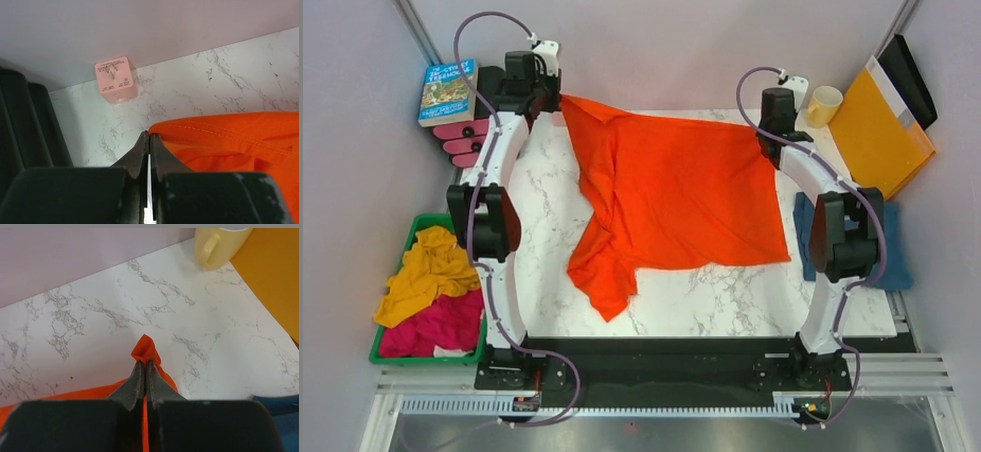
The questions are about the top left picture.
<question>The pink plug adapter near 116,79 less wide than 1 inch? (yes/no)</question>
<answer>No</answer>
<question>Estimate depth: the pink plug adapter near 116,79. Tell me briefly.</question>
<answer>I'd estimate 12 inches.</answer>
